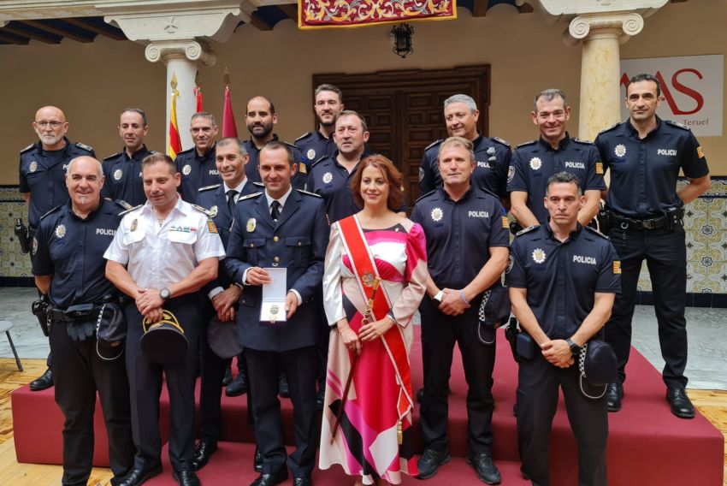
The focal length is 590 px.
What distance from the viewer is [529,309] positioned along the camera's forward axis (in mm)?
2791

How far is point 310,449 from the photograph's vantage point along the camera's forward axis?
2912mm

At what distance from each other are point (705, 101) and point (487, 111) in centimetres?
250

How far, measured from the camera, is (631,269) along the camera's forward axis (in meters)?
3.40

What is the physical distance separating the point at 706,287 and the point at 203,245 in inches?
254

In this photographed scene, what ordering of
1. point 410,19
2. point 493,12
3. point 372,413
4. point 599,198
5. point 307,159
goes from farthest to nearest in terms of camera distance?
1. point 493,12
2. point 410,19
3. point 307,159
4. point 599,198
5. point 372,413

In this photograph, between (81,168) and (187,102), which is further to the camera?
(187,102)

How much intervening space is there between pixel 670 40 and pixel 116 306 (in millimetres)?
6813

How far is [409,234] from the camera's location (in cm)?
272

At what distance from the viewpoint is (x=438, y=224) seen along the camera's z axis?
2.98 meters

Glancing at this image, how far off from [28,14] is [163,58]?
4.97 feet

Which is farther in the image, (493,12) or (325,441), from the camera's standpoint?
(493,12)

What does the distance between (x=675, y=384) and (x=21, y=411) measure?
12.9 feet

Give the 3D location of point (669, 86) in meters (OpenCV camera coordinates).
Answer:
(3.59, -1.83, 6.93)

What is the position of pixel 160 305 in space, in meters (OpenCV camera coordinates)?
(-0.98, 0.30, 2.86)

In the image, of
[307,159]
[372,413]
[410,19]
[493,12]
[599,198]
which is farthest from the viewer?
[493,12]

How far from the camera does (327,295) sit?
9.04ft

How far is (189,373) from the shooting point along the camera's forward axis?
9.80 feet

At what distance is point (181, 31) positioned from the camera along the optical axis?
559 cm

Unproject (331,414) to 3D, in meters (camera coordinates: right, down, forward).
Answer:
(-0.15, 0.81, 2.79)

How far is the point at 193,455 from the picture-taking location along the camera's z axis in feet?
10.0

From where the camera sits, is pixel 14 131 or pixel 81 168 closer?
pixel 81 168

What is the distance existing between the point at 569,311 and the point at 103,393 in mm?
2338
